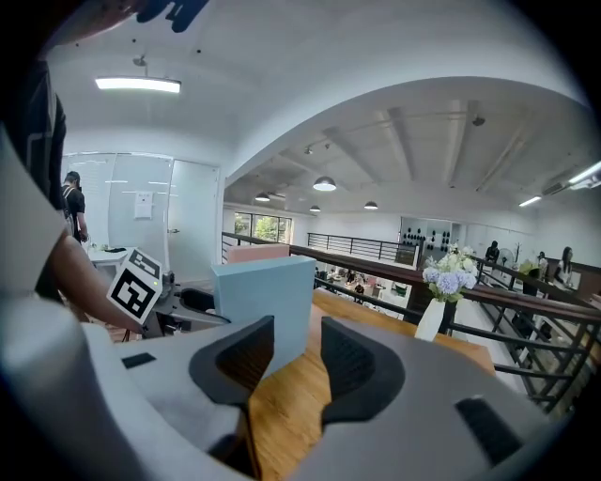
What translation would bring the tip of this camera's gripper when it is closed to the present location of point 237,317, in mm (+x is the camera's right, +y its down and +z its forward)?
(-105, 72, 118)

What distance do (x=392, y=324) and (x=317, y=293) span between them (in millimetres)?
456

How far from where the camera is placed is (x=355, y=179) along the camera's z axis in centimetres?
531.3

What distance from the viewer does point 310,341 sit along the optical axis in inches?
18.08

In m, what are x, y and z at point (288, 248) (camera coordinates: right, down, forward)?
(-0.047, 0.008, 0.577)

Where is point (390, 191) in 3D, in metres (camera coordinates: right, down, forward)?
(3.881, -2.391, 5.293)

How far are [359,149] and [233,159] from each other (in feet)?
10.895

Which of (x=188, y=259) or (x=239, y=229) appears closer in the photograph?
(x=188, y=259)

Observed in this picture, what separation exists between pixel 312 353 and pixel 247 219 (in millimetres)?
6739

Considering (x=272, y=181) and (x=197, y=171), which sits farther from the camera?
(x=272, y=181)

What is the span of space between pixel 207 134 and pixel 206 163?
63.0cm

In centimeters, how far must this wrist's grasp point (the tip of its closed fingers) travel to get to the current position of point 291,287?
20.5

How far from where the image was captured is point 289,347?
1.119ft

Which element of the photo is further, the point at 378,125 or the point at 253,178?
the point at 253,178

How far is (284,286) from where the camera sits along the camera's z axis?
292mm

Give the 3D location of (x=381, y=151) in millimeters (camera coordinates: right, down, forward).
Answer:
(2311, -2692, 3256)

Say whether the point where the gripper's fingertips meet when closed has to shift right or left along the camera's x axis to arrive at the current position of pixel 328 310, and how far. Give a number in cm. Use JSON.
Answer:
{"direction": "right", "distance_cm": 14.8}

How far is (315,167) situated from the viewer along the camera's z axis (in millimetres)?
4642

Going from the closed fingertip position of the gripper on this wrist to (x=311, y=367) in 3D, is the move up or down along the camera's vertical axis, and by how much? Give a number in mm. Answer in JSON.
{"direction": "down", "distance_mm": 307}

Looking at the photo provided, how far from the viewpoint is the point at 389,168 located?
4.045 meters

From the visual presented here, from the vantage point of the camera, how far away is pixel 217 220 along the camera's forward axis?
2.590 metres

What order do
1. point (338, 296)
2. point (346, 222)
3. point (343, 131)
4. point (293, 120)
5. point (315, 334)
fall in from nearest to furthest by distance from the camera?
point (315, 334) < point (338, 296) < point (293, 120) < point (343, 131) < point (346, 222)

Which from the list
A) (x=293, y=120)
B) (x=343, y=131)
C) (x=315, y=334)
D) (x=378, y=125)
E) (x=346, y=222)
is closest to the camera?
(x=315, y=334)

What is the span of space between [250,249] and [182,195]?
2760mm

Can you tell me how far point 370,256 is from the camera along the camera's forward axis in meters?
6.236

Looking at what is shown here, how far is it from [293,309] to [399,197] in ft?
22.165

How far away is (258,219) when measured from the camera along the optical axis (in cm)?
678.2
